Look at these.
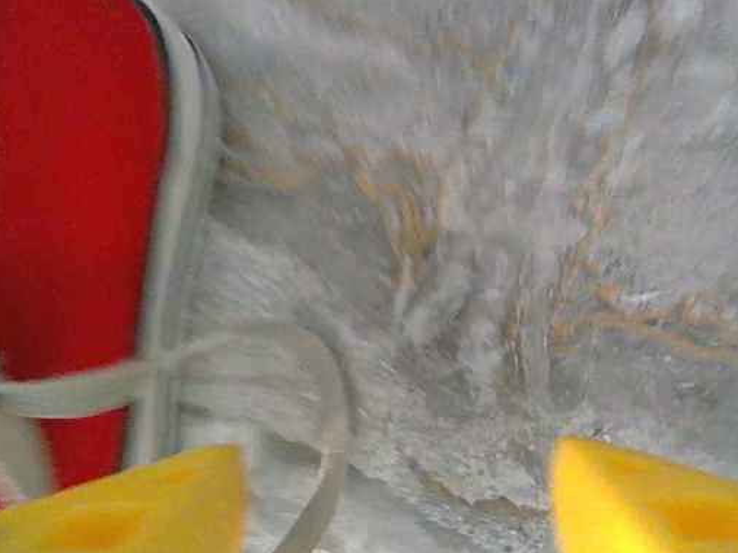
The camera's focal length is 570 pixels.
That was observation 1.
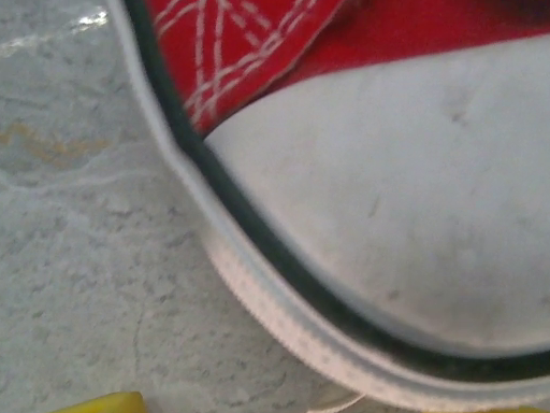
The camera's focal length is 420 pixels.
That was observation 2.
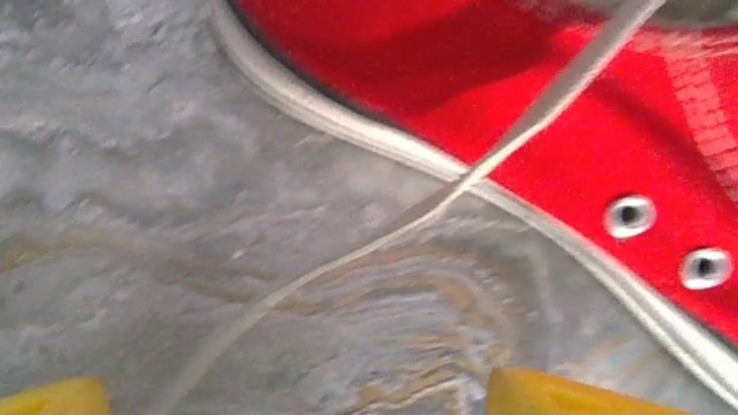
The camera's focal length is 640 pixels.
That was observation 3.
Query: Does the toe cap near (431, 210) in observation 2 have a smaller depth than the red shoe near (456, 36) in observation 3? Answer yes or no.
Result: yes
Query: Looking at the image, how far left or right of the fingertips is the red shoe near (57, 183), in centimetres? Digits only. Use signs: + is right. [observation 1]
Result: -7.8
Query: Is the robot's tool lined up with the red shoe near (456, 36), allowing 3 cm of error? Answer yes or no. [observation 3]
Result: no
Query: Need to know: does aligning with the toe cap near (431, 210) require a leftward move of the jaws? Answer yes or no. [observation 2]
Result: no
